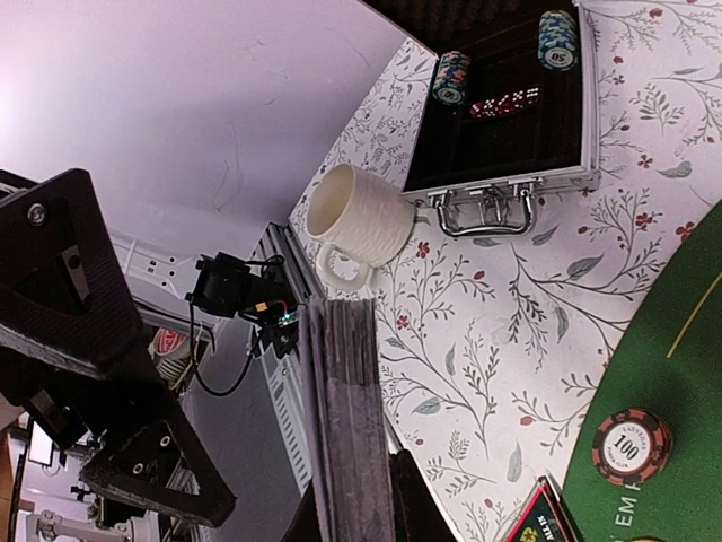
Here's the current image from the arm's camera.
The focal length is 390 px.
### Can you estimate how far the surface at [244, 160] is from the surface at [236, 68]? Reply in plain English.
They're about 17.6 cm apart.

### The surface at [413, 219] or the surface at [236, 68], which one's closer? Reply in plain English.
It's the surface at [413, 219].

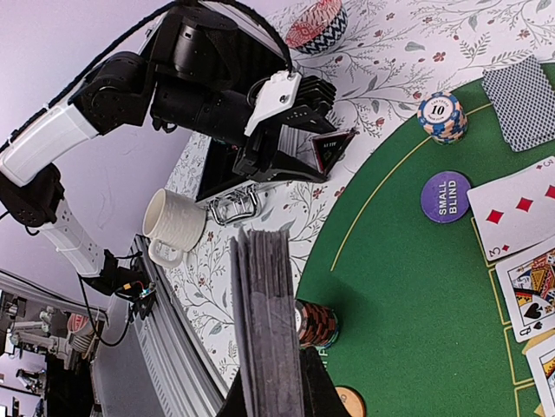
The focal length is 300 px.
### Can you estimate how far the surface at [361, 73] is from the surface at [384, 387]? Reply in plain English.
They're about 36.6 cm apart.

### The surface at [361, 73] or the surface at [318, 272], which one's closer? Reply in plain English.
It's the surface at [318, 272].

